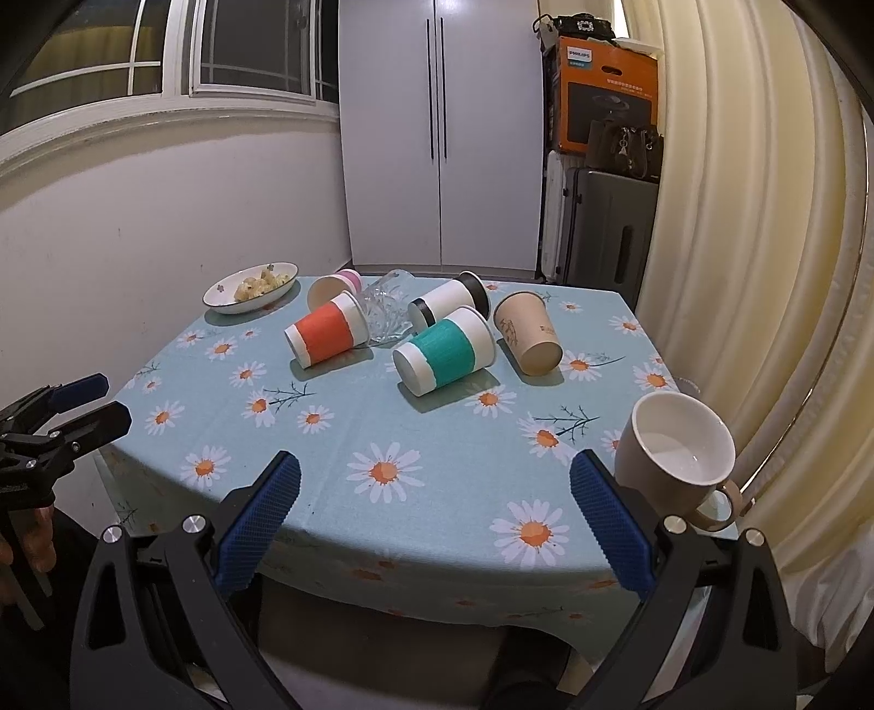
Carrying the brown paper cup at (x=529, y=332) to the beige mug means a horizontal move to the right in the frame.
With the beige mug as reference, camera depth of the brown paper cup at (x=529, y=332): farther.
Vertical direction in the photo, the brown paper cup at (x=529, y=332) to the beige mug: down.
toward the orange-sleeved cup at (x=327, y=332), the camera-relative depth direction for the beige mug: farther
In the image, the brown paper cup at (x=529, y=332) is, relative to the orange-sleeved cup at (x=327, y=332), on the right.
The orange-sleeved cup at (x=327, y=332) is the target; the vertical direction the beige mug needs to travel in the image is up.
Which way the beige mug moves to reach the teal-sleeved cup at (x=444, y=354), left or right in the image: left.
